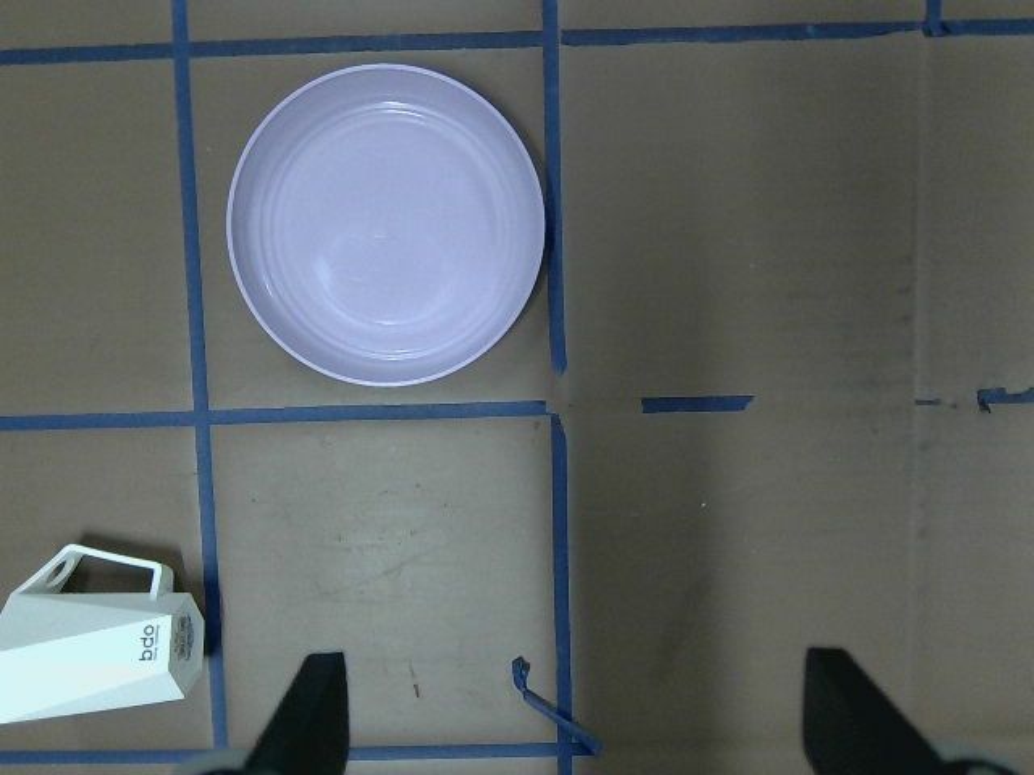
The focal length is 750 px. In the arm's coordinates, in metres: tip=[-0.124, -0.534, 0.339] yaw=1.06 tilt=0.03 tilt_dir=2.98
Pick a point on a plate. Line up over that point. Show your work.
Plate: at (385, 222)
Where the gripper would land: (545, 436)
Gap right in the image ≈ -0.103 m
Gap up in the image ≈ 0.143 m
Image right, in the arm's axes = (cos(yaw), sin(yaw)) = (cos(1.06), sin(1.06)) = (0.489, 0.872)
Image up, in the arm's axes = (-sin(yaw), cos(yaw)) = (-0.872, 0.489)
Move = gap right * image right + gap up * image up = -0.103 * (0.489, 0.872) + 0.143 * (-0.872, 0.489) = (-0.175, -0.020) m
New position = tip + move = (-0.124, -0.534) + (-0.175, -0.020) = (-0.299, -0.554) m
Length of the move = sqrt((-0.175)^2 + (-0.020)^2) = 0.176 m
Lined up before moving (within 0.02 m)? 0.176 >= 0.02, so no
